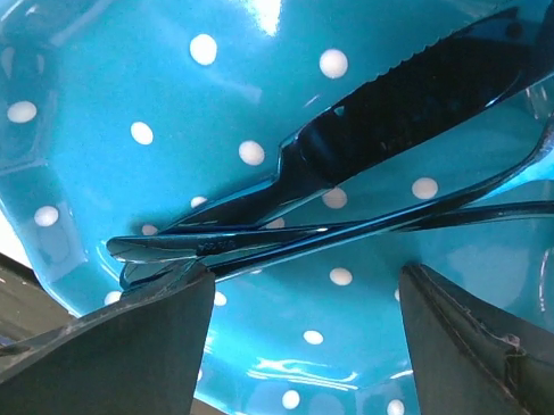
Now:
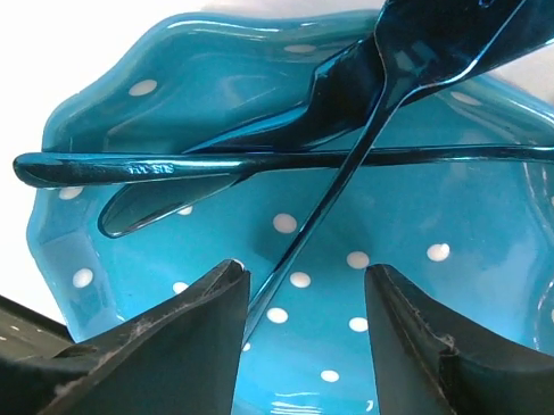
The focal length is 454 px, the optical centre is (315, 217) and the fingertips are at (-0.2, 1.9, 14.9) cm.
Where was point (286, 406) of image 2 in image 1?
[264, 370]
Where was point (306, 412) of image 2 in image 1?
[288, 377]
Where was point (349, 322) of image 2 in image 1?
[330, 274]
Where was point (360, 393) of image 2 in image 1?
[344, 359]
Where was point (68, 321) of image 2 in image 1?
[35, 266]
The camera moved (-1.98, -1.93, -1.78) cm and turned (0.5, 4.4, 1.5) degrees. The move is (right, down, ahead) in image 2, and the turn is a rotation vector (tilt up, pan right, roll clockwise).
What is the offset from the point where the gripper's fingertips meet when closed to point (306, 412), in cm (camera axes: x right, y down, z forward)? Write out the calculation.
Match in image 1: (288, 377)
Lens distortion: small
With the camera's turn undone = (288, 377) rotated by (-0.5, -4.4, -1.5) degrees = (257, 384)
Disparity in x = 257 − 306 = -49 px
Pixels from centre = 257 − 315 = -58 px
Depth = (focal length × move right − pixels from centre × move ahead) / disparity = (454 × (-1.98) − (-58) × (-1.78)) / (-49) = (-898.92 − 103.24) / (-49) = -1002.16 / (-49) = 20.5 cm
Right of the camera = (x − centre x) × depth / focal length = (306 − 315) × 20.5 / 454 = -0.4 cm
Down from the camera = (y − centre y) × depth / focal length = (412 − 217) × 20.5 / 454 = 8.8 cm
Offset = (right, down, depth) − fingertips = (-0.4, 8.8, 20.5) − (-0.2, 1.9, 14.9) = (-0.2, 6.9, 5.6) cm
Is that point where the fingertips would close? no
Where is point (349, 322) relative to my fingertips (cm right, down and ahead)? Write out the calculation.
Match in image 1: (330, 274)
Lens distortion: small
With the camera's turn undone = (330, 274) rotated by (-0.5, -4.4, -1.5) degrees = (297, 278)
Disparity in x = 297 − 349 = -52 px
Pixels from centre = 297 − 315 = -18 px
Depth = (focal length × move right − pixels from centre × move ahead) / disparity = (454 × (-1.98) − (-18) × (-1.78)) / (-52) = (-898.92 − 32.04) / (-52) = -930.96 / (-52) = 17.9 cm
Right of the camera = (x − centre x) × depth / focal length = (349 − 315) × 17.9 / 454 = 1.3 cm
Down from the camera = (y − centre y) × depth / focal length = (322 − 217) × 17.9 / 454 = 4.1 cm
Offset = (right, down, depth) − fingertips = (1.3, 4.1, 17.9) − (-0.2, 1.9, 14.9) = (1.5, 2.2, 3.0) cm
Is that point where the fingertips would close? no
